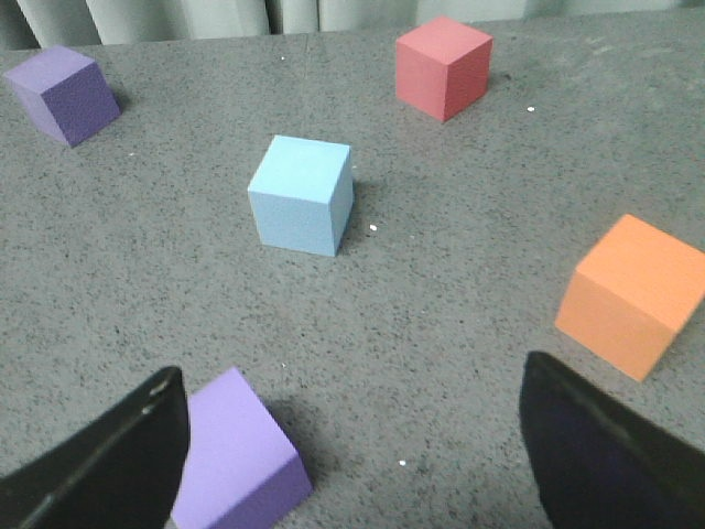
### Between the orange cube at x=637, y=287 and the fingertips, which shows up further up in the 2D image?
In the 2D image, the orange cube at x=637, y=287 appears further up.

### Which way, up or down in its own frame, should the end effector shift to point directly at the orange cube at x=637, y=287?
You'd move down.

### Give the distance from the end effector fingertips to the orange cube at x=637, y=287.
24.4 cm, roughly.

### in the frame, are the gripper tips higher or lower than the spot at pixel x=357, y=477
The gripper tips are higher in the frame.

